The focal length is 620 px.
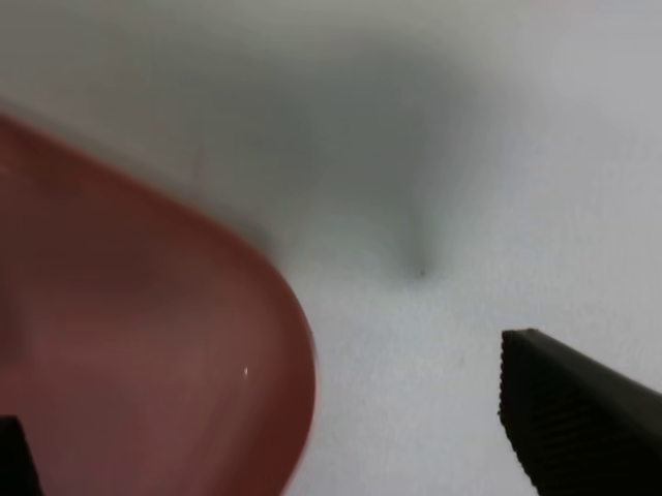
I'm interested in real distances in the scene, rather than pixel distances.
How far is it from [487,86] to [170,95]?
0.08 metres

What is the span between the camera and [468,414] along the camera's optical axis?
0.18 meters

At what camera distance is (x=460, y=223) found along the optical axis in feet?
0.56

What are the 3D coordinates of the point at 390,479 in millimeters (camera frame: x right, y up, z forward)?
(18, -65, 179)

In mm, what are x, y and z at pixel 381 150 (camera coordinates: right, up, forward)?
(14, 27, 164)

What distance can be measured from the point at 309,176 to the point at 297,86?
0.89 inches

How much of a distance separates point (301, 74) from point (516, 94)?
0.196ft

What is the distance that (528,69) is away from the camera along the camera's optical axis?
170 millimetres

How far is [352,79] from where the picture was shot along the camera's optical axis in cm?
15.9

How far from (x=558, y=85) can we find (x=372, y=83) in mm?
53

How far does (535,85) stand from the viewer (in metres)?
0.17

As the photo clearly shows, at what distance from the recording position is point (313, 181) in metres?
0.16

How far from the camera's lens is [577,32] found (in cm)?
17.2

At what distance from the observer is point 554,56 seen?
0.562ft

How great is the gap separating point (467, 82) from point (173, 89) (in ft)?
0.25

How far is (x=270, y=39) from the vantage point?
0.502ft

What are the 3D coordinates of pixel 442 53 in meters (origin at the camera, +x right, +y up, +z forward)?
(0.030, 0.052, 0.164)
